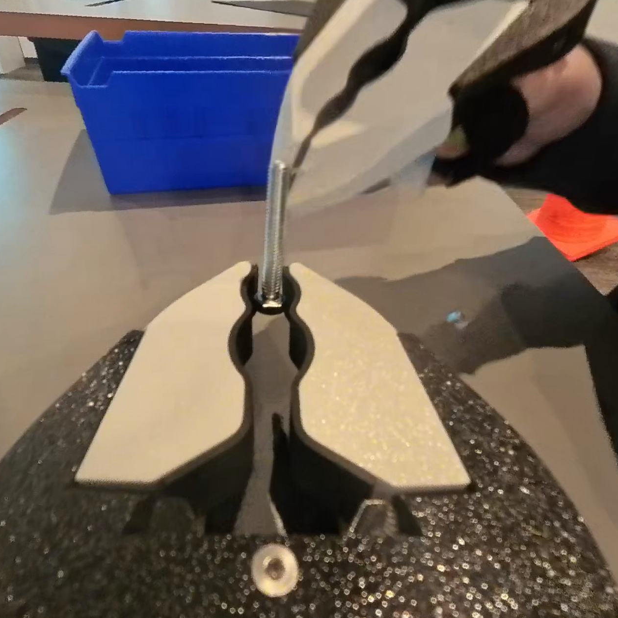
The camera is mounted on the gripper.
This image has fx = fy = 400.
What distance separates the spot at pixel (4, 106) from the camera?
a. 37 inches
b. 20 inches
b.
What distance separates the orange cone located at (579, 227) from the camera?
a. 62 inches
b. 545 inches
c. 263 inches
d. 127 inches
a.
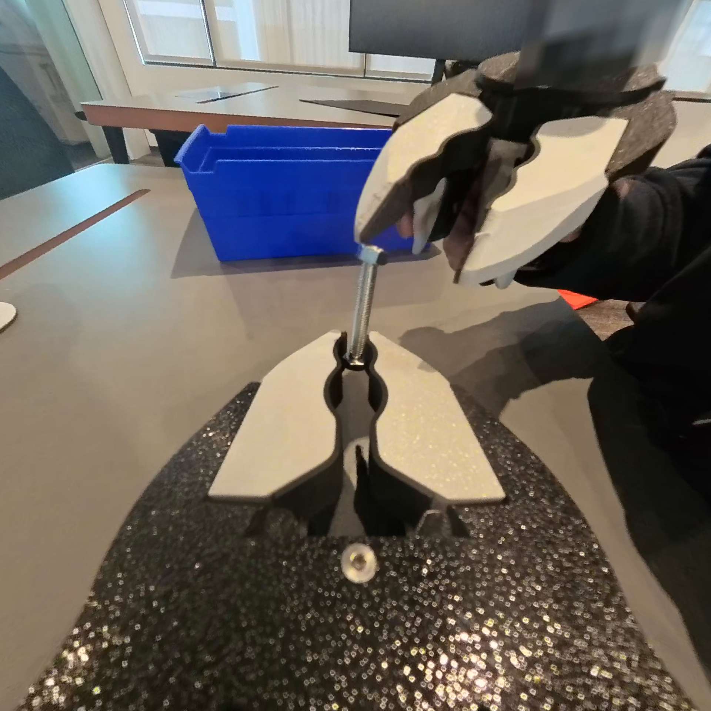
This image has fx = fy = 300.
What distance separates the table located at (115, 346) from the camera?
a. 9 inches
b. 4 inches
c. 1 inch
d. 2 inches
a.
What distance separates the bolt located at (364, 304) from the camera?
a. 9 inches
b. 39 inches
c. 4 inches
d. 19 inches
c.
